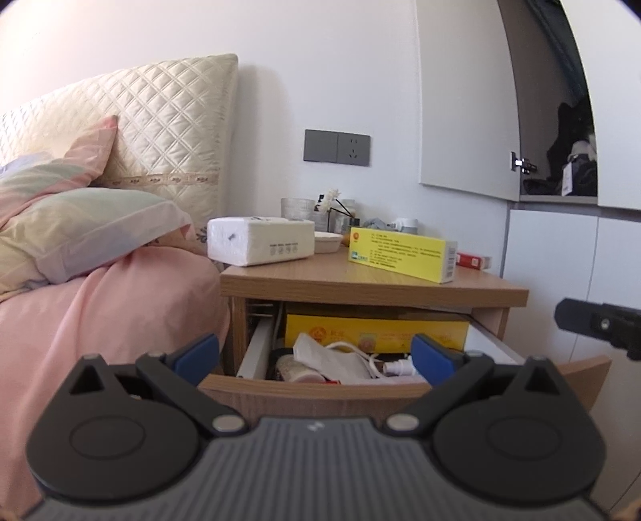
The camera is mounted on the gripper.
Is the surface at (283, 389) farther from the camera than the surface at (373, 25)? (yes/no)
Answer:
No
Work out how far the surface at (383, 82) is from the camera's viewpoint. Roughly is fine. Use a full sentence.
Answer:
Measured from the camera, the surface at (383, 82) is 0.69 m away.
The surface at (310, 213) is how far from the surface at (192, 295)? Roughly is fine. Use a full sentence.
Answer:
The distance from the surface at (192, 295) to the surface at (310, 213) is 0.33 m.
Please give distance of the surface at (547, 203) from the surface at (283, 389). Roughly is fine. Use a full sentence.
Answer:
The distance separating the surface at (547, 203) and the surface at (283, 389) is roughly 0.84 m.
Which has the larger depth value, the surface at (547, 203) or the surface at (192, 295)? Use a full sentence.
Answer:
Checking the surface at (547, 203) against the surface at (192, 295), the farther from the camera turns out to be the surface at (547, 203).
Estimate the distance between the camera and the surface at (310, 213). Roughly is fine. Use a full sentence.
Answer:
The surface at (310, 213) appears at a camera distance of 0.65 m.
